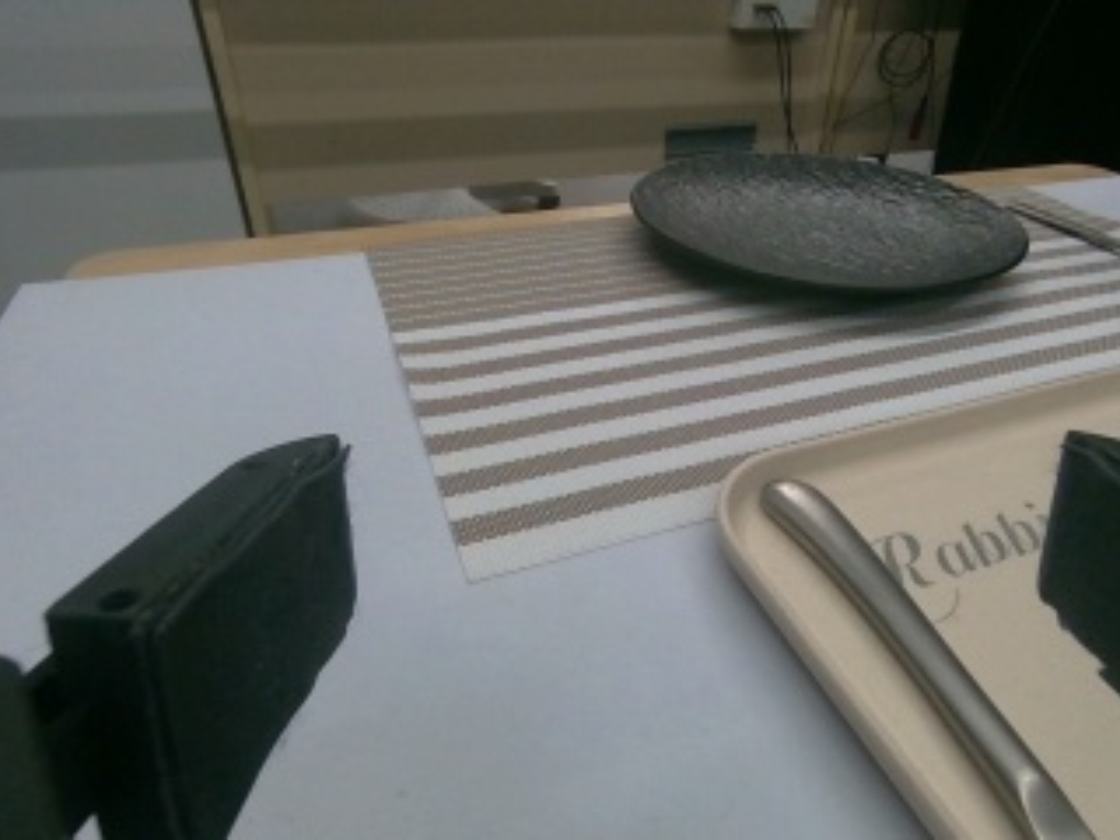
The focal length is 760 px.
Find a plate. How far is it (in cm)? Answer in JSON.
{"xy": [817, 218], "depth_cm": 42.8}
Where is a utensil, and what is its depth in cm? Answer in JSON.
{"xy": [799, 509], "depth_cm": 22.2}
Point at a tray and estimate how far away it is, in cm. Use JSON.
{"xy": [939, 481], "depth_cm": 24.5}
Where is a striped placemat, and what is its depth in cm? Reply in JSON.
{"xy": [610, 369], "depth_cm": 30.2}
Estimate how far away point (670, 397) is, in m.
0.285
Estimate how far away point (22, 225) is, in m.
1.162
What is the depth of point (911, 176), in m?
0.465
